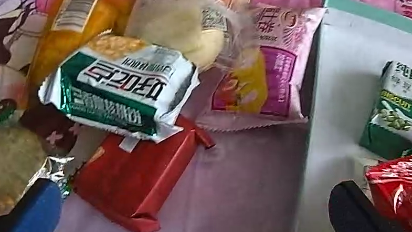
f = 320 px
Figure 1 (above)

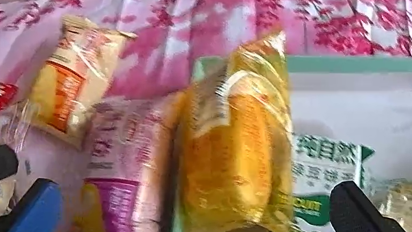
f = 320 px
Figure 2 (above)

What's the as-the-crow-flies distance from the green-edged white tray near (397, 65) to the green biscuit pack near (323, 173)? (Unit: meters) Around 0.110 metres
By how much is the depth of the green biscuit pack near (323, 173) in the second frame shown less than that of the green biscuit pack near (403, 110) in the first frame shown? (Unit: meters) 0.022 metres
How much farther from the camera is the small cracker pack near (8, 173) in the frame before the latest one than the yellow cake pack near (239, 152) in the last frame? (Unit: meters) 0.021 metres
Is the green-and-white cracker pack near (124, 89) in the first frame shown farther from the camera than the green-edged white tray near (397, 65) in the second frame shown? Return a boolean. False
